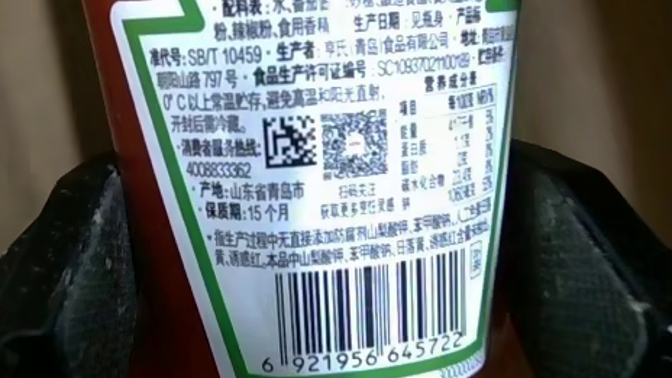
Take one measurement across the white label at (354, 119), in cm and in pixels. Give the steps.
True span: about 4.6 cm
Endpoints: (142, 126), (509, 115)
Span in the image = sqrt((509 - 142)^2 + (126 - 115)^2) = 367 px
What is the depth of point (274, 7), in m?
0.063
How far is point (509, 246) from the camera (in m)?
0.081
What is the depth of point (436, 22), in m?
0.066
